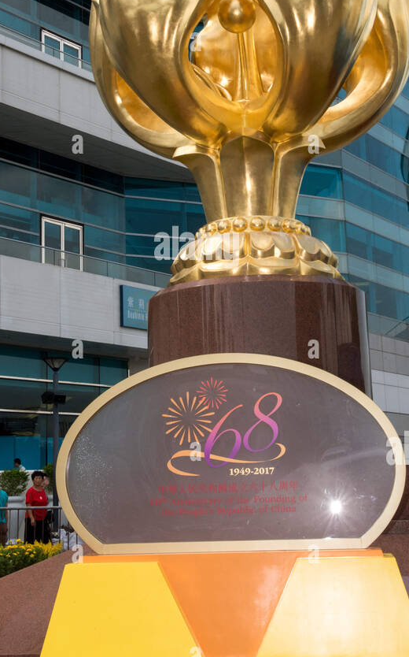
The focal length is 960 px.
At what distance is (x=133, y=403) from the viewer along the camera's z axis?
447 cm

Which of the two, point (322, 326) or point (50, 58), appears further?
point (50, 58)

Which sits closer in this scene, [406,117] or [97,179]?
[97,179]

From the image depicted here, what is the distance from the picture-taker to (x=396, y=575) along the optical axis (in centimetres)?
370

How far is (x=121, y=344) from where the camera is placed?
73.8 feet

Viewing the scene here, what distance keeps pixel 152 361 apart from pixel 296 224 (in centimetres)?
113

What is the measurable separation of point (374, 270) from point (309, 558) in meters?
25.2

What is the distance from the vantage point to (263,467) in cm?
421

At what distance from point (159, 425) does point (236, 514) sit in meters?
0.55

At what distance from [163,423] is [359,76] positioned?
114 inches

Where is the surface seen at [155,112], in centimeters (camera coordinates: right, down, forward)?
(-28, -123, 546)

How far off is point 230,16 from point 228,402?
94.9 inches

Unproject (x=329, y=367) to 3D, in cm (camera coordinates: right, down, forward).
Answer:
(64, 20, 498)

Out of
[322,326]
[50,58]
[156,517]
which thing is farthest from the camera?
[50,58]

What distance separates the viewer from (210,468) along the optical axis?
424 cm

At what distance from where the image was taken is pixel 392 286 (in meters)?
29.8

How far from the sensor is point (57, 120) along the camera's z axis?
2110cm

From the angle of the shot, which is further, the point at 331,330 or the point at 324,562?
the point at 331,330

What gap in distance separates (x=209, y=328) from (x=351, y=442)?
3.79 feet

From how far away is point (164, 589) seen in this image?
149 inches

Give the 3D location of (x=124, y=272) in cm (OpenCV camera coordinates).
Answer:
(-190, -132, 2295)

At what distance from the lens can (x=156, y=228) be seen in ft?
80.8

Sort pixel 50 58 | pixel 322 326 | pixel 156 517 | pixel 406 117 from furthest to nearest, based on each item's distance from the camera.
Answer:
pixel 406 117
pixel 50 58
pixel 322 326
pixel 156 517
